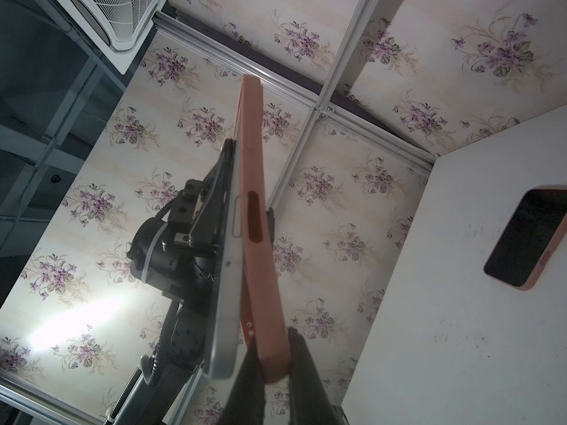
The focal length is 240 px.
The surface at (6, 109) sits 1.970 m from the camera.
The surface at (353, 280) sits 0.745 m from the camera.
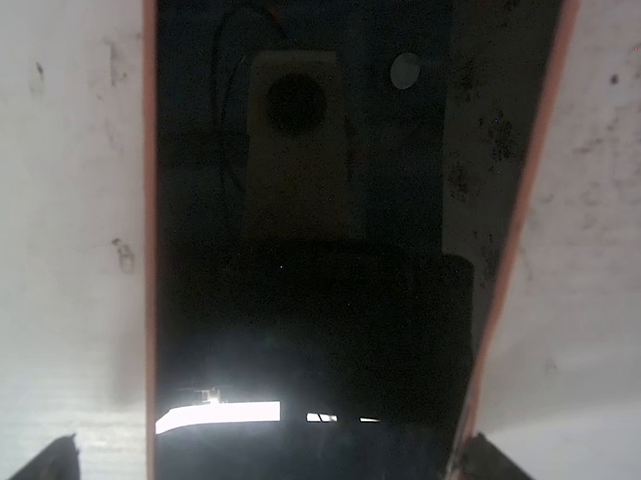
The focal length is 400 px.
The surface at (443, 346) sits 0.097 m from the camera.
The surface at (613, 399) sits 0.112 m from the camera.
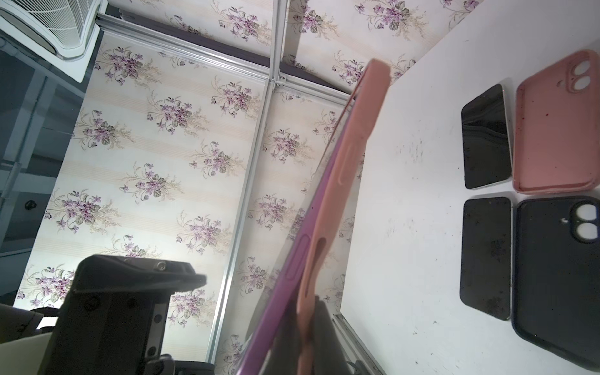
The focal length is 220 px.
The surface at (121, 34) sits 0.716 m from the camera.
The surface at (131, 211) sits 0.693 m from the camera.
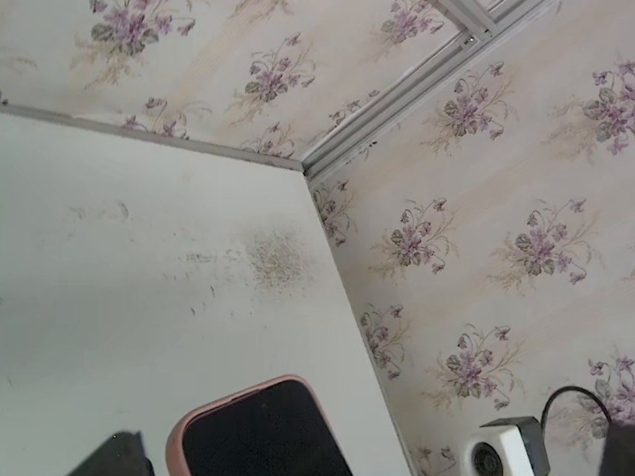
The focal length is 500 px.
The surface at (216, 3) sits 0.578 m from the camera.
The surface at (578, 199) sits 0.701 m from the camera.
